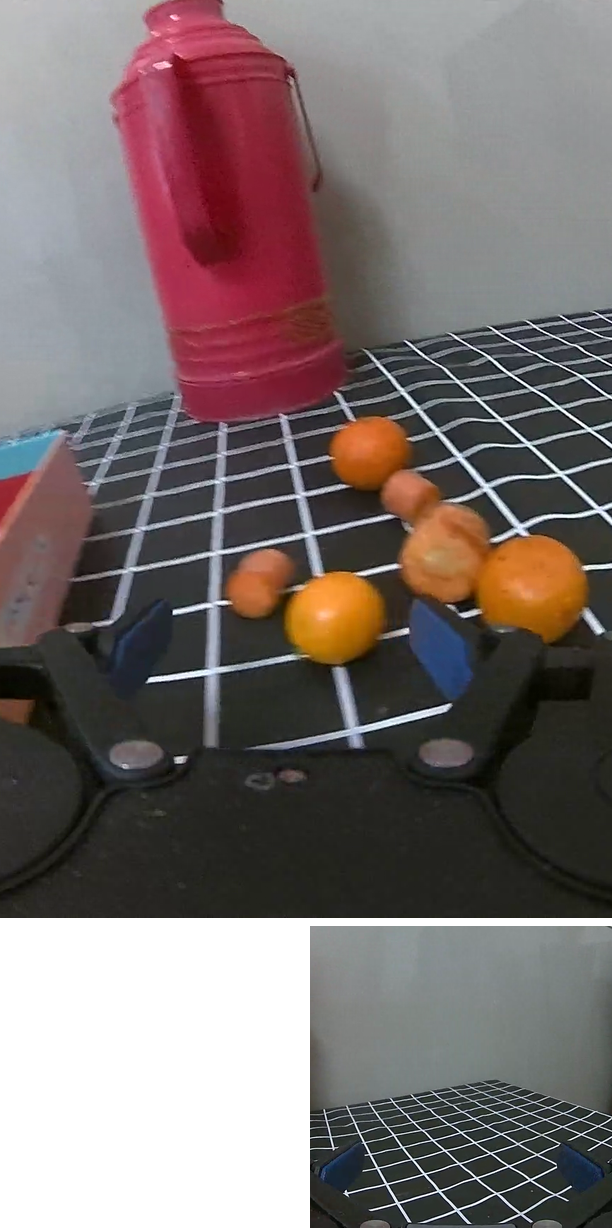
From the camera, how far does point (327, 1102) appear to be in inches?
21.28

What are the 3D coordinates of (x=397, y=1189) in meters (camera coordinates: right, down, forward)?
(-0.066, 0.119, 0.288)

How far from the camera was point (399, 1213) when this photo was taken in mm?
247

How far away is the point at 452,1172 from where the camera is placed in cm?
32.4

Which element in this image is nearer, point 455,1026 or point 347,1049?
point 347,1049

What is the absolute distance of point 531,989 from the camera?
2.493 feet

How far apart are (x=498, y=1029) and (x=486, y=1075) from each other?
0.12m

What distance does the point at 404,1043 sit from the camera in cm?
60.6

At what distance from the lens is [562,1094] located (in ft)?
2.92

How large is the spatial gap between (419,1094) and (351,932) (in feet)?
1.21

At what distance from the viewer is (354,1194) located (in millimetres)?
275

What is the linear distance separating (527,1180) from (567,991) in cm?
71.0

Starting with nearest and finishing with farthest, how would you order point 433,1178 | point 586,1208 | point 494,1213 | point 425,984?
point 586,1208
point 494,1213
point 433,1178
point 425,984

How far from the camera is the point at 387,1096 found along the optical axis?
1.984 feet

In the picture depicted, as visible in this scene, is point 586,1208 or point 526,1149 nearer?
point 586,1208

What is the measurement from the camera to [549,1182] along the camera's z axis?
0.959ft

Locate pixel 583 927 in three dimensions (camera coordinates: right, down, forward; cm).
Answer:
(42.2, -51.3, 84.9)

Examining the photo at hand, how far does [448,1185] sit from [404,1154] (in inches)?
3.62

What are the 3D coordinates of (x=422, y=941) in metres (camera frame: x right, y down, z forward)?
(-0.084, -0.295, 0.587)

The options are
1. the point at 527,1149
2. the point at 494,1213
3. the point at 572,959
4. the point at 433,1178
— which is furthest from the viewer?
the point at 572,959

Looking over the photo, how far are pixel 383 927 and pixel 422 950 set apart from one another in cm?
10.1

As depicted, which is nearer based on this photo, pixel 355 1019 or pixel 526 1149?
pixel 526 1149

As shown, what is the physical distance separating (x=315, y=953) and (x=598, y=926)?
944 mm
